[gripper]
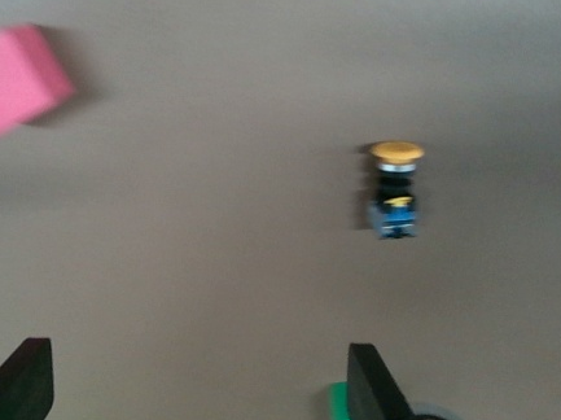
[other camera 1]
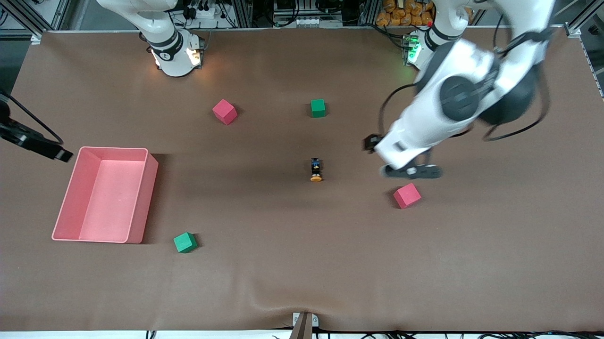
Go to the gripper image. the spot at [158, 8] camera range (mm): 375
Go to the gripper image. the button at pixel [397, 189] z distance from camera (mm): 436
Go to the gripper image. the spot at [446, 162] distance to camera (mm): 466
